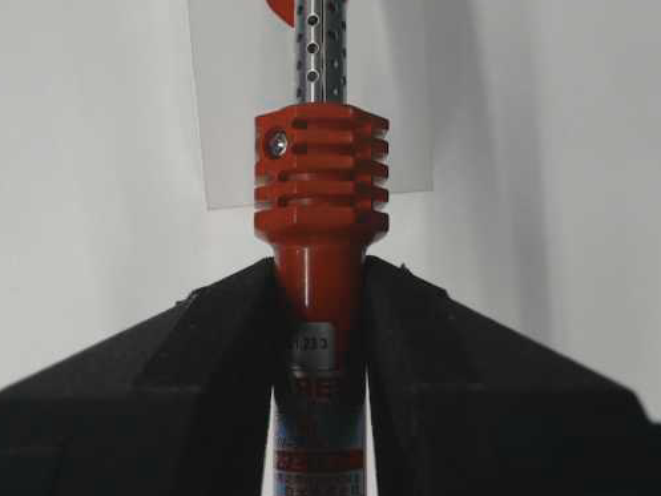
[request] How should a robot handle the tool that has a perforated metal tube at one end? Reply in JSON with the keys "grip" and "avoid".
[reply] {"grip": "hold it firmly by the plastic handle", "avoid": "touching the metal tube, which could be hot"}
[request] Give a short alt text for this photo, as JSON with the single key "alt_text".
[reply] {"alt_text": "A tool with a ribbed red-orange plastic handle and a perforated metal tube, between dark gripper jaws over a pale surface"}
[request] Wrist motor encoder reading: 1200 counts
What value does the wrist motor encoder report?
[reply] 1200 counts
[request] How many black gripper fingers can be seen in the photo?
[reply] Two fingers
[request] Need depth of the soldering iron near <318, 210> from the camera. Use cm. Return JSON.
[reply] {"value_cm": 14.3}
